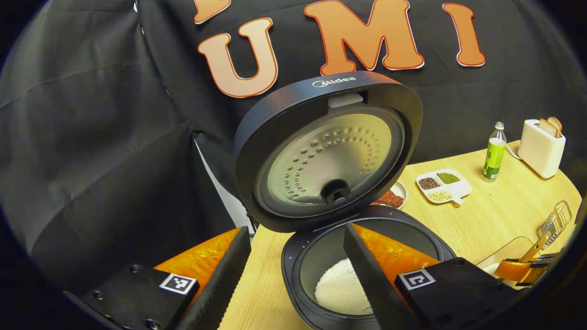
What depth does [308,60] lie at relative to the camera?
57.3cm

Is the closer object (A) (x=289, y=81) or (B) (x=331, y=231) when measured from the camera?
(B) (x=331, y=231)

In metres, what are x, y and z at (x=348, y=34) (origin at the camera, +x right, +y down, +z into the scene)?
(0.173, -0.451, 0.485)

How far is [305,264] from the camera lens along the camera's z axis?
287 millimetres

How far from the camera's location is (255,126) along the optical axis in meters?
0.155

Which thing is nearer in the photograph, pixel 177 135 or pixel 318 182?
pixel 318 182

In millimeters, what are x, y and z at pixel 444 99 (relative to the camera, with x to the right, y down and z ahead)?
(503, -227, 499)

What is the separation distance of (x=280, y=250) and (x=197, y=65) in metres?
0.871

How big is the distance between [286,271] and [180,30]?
1.046m

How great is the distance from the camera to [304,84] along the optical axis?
157 mm

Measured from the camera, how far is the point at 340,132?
19.8 cm

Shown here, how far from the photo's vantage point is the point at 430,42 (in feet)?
1.357

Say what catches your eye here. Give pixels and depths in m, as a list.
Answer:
- black rice cooker (328,294): 0.295 m

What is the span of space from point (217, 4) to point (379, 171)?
2.823 feet

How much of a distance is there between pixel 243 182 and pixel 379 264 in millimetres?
147

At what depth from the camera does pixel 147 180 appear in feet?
1.961

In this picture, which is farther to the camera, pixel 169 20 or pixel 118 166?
pixel 169 20

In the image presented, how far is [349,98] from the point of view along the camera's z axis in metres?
0.152
